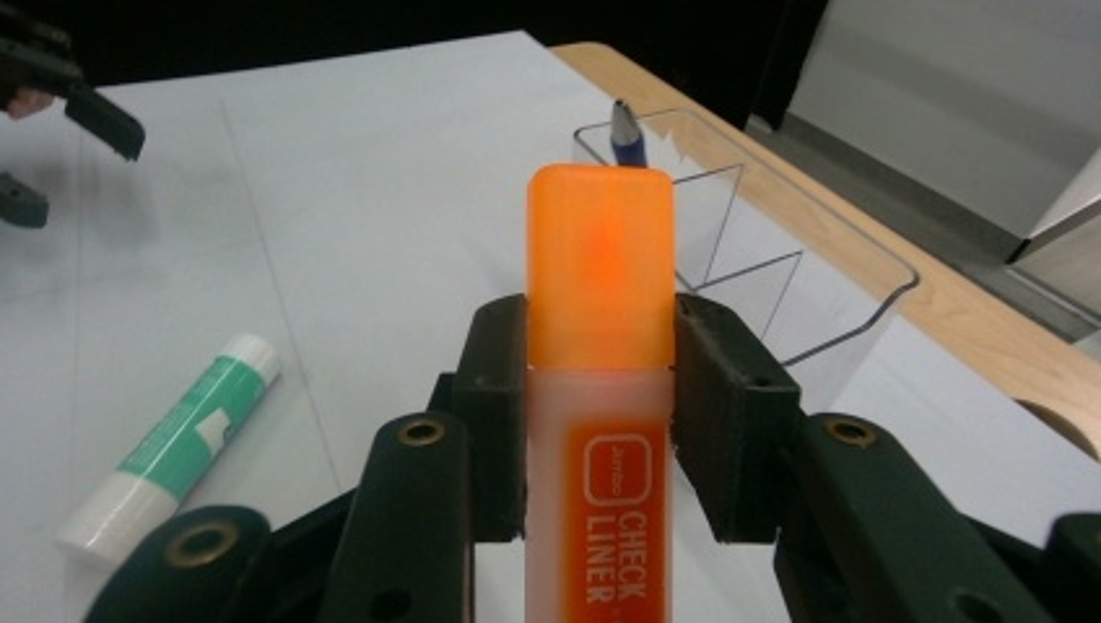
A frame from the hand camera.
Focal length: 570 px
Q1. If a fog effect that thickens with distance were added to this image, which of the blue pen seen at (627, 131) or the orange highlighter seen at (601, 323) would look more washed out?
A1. the blue pen

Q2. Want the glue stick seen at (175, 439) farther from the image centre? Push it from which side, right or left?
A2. right

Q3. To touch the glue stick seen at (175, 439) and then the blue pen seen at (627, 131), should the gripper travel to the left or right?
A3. right

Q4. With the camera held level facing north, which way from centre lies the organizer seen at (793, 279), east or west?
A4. east

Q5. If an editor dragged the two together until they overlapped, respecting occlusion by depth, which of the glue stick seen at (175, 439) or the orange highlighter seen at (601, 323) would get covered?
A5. the glue stick

